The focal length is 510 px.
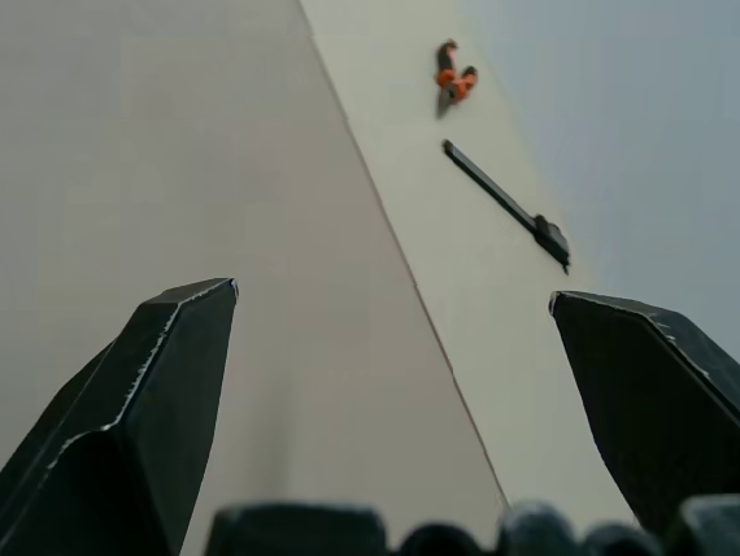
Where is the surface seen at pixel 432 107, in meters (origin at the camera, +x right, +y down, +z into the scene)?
(0.058, -0.159, 0.472)

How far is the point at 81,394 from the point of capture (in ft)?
0.20

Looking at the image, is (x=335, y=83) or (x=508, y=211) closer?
(x=335, y=83)

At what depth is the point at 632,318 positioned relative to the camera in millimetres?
75

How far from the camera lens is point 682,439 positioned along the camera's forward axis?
0.218ft

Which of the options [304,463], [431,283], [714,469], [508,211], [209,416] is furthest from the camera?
[508,211]

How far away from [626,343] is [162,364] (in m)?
0.07

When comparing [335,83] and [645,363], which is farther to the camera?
[335,83]

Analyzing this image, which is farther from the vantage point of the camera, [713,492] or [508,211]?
[508,211]

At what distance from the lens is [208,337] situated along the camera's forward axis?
85 mm

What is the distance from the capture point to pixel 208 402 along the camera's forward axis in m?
0.08

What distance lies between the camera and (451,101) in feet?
1.68

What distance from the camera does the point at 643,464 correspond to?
7.4cm

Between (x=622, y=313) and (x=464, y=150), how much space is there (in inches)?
16.44

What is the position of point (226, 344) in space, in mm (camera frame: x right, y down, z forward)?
(-27, 13, 98)

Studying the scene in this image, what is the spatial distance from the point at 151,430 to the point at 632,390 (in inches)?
2.61

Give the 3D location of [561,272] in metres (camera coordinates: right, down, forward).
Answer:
(0.205, -0.007, 0.550)

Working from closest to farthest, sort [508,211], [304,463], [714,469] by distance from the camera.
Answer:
[714,469]
[304,463]
[508,211]

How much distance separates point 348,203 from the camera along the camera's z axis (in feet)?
0.97

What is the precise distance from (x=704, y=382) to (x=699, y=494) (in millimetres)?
14

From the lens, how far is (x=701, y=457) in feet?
0.21

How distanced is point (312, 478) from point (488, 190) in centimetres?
35.7
